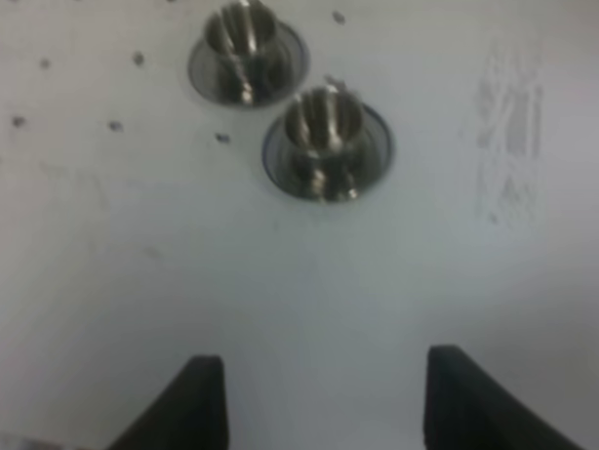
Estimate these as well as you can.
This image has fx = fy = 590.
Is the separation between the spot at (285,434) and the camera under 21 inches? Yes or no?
Yes
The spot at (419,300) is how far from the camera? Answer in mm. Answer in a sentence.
From the viewpoint of this photo, the spot at (419,300) is 382 millimetres away.
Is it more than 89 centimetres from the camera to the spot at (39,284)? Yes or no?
No
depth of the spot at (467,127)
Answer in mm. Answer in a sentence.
The range from the camera to the spot at (467,127) is 441 millimetres.
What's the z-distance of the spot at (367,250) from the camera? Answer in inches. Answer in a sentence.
The spot at (367,250) lies at roughly 15.8 inches from the camera.
